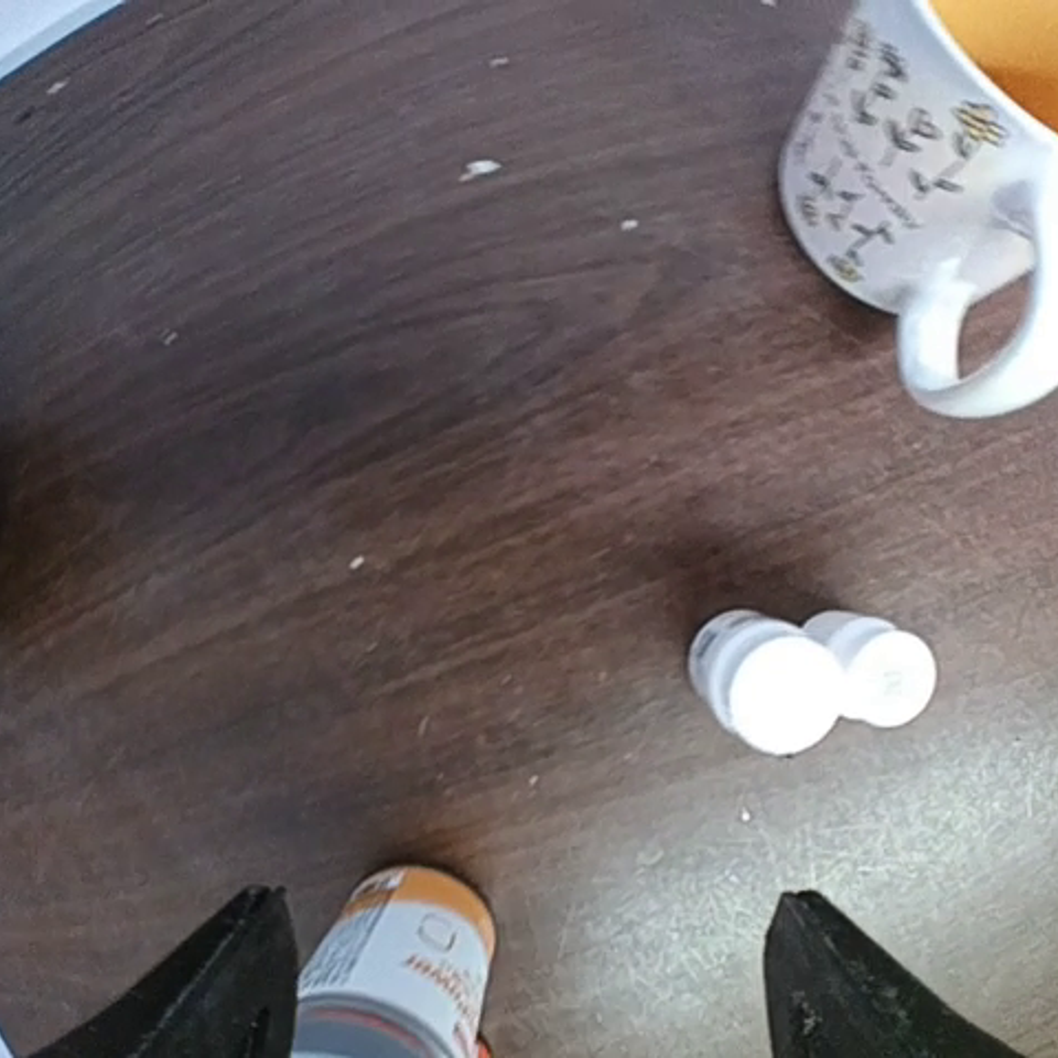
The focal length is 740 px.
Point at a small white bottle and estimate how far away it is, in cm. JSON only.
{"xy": [772, 682], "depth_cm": 17.2}
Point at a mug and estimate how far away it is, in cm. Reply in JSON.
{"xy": [968, 144], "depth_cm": 12.5}
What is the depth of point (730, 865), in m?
0.230
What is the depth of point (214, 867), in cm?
24.2
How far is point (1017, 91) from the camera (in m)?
0.160
